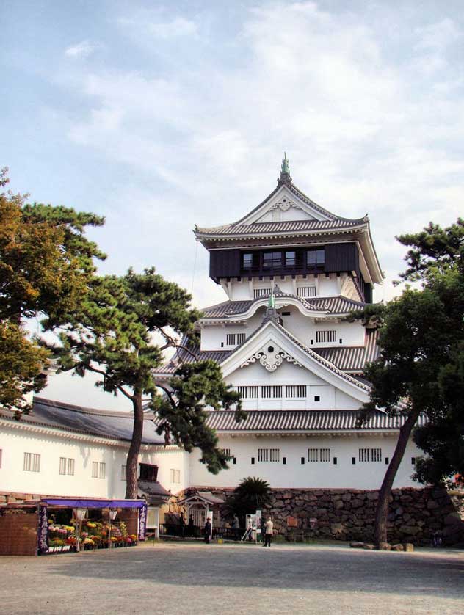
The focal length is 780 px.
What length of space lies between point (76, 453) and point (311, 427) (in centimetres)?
1273

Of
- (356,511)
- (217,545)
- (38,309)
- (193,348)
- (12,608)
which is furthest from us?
(193,348)

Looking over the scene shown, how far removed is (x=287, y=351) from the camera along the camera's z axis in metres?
43.0

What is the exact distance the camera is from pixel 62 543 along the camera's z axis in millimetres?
25906

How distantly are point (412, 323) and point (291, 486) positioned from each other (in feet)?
64.5

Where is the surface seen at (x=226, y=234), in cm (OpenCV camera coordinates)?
(-35, -468, 5003)

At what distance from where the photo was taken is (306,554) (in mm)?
27672

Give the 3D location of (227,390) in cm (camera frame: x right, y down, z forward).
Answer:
(-18, 371, 3512)

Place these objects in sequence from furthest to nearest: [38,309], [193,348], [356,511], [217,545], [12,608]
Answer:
[193,348] > [356,511] > [217,545] > [38,309] > [12,608]

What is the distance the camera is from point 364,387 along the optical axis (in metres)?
40.7

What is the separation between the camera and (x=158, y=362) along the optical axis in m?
32.0

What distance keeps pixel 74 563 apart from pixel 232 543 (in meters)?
13.8

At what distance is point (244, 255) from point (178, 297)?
18.1 m

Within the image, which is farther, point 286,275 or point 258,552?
point 286,275

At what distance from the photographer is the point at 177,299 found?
3391cm

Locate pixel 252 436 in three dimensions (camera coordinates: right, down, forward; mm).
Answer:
(1071, 6835, 41469)

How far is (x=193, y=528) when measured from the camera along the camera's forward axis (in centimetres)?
3644

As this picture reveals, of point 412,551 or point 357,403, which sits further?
point 357,403

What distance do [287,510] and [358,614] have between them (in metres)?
28.0

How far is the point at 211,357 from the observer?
4822 centimetres

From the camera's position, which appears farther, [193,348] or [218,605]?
[193,348]

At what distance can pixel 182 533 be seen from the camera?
1415 inches

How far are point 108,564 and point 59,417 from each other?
45.7ft
